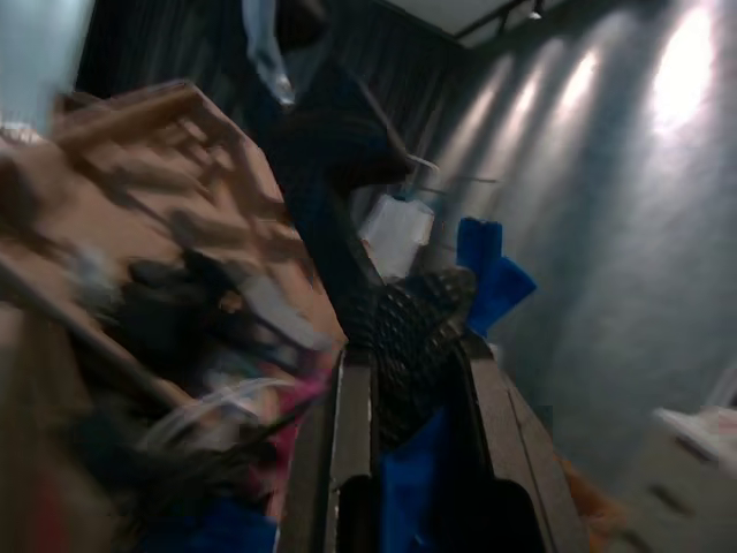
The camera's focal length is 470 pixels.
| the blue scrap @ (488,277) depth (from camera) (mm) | 108 |
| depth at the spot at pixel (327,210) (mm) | 114 |
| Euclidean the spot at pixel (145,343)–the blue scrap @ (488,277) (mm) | 272 |
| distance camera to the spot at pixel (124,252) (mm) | 376 |
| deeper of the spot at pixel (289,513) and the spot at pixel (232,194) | spot at pixel (232,194) |
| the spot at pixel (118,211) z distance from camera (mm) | 391 |
